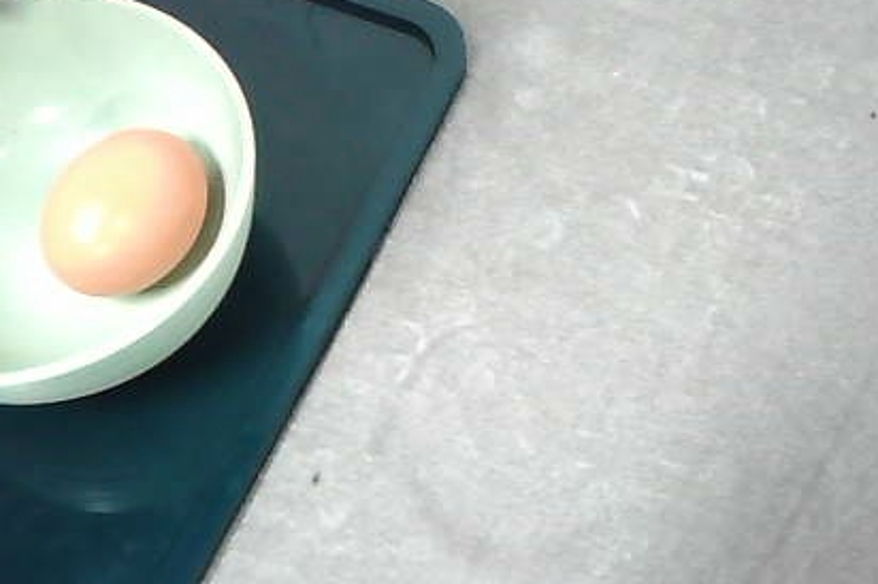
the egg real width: 2.3 inches
